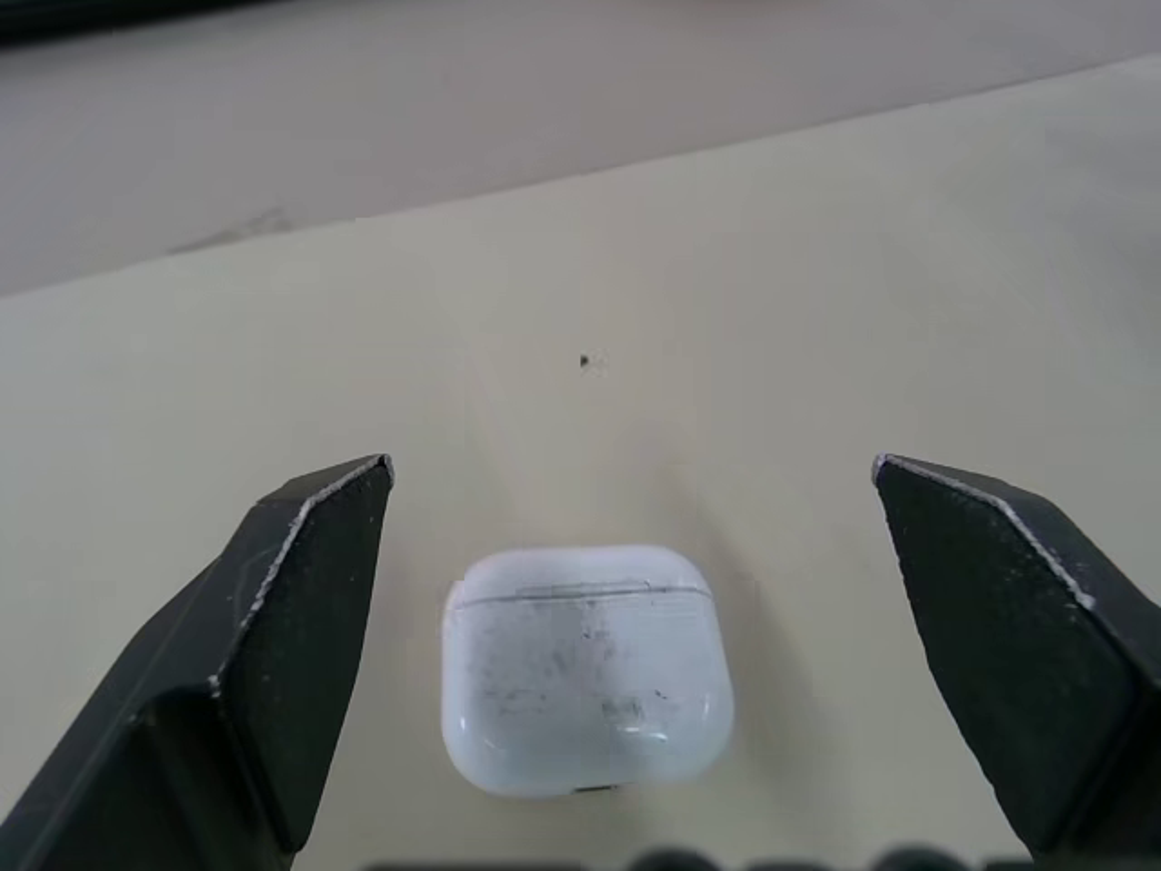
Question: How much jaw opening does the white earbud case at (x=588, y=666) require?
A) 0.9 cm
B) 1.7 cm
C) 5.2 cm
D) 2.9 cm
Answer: C

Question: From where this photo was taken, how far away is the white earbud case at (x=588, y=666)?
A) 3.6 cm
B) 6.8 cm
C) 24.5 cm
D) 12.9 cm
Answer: D

